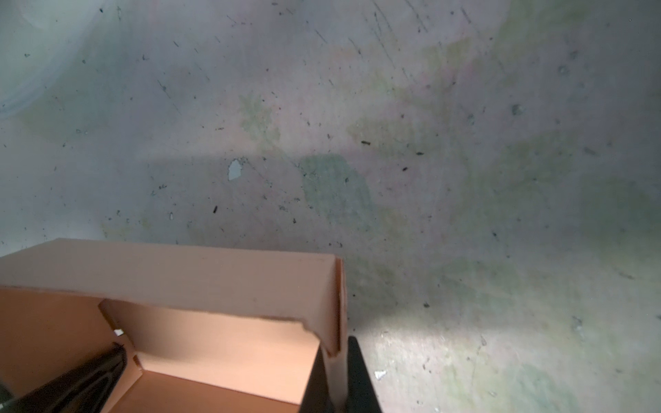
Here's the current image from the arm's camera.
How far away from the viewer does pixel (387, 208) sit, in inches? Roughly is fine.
5
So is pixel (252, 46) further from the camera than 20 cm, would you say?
no
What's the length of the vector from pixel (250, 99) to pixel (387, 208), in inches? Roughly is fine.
4
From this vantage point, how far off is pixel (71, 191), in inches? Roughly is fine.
8
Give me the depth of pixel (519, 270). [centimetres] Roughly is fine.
11
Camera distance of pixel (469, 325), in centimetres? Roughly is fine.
11
